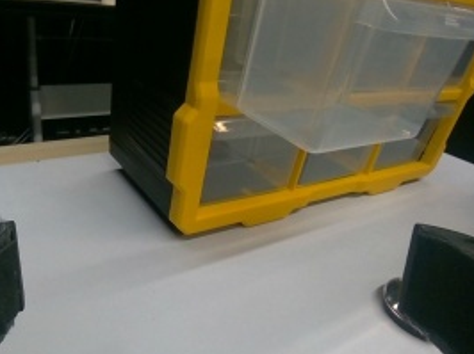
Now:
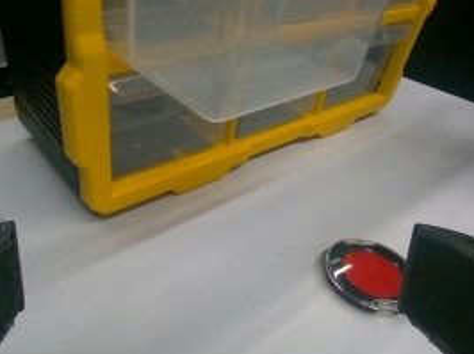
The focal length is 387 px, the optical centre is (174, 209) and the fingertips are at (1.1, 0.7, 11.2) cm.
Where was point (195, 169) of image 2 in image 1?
[263, 206]
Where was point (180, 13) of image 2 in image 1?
[274, 80]
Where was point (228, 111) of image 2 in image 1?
[322, 145]
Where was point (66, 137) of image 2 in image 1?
[171, 163]
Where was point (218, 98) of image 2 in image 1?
[310, 137]
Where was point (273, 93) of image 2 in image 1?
[349, 138]
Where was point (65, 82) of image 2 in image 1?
[182, 117]
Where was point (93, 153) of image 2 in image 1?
[191, 178]
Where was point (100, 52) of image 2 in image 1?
[214, 97]
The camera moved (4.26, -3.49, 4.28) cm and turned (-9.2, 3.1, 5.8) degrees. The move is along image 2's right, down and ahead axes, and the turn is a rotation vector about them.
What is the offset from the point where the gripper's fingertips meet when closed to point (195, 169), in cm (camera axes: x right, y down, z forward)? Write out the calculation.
Same point in image 1: (263, 206)
Lens distortion: small
Corrected for the turn = (263, 206) rotated by (9.2, -3.1, -5.8) degrees = (239, 136)
Parallax in x = 239 − 195 = 44 px
Pixels from centre = 239 − 174 = 65 px
Depth = (focal length × move right − pixels from centre × move ahead) / parallax = (387 × 4.26 − 65 × 4.28) / 44 = (1648.62 − 278.2) / 44 = 1370.42 / 44 = 31.1 cm
Right of the camera = (x − centre x) × depth / focal length = (195 − 174) × 31.1 / 387 = 1.7 cm
Down from the camera = (y − centre y) × depth / focal length = (169 − 209) × 31.1 / 387 = -3.2 cm
Offset = (right, down, depth) − fingertips = (1.7, -3.2, 31.1) − (1.1, 0.7, 11.2) = (0.6, -3.9, 19.9) cm
Would closing now pinch that exact spot? no
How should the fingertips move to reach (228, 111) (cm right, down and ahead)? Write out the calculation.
Same point in image 1: (322, 145)
Lens distortion: small
Corrected for the turn = (322, 145) rotated by (9.2, -3.1, -5.8) degrees = (294, 67)
Parallax in x = 294 − 228 = 66 px
Pixels from centre = 294 − 174 = 120 px
Depth = (focal length × move right − pixels from centre × move ahead) / parallax = (387 × 4.26 − 120 × 4.28) / 66 = (1648.62 − 513.6) / 66 = 1135.02 / 66 = 17.2 cm
Right of the camera = (x − centre x) × depth / focal length = (228 − 174) × 17.2 / 387 = 2.4 cm
Down from the camera = (y − centre y) × depth / focal length = (111 − 209) × 17.2 / 387 = -4.4 cm
Offset = (right, down, depth) − fingertips = (2.4, -4.4, 17.2) − (1.1, 0.7, 11.2) = (1.3, -5.1, 6.0) cm
Would closing now pinch that exact spot? no
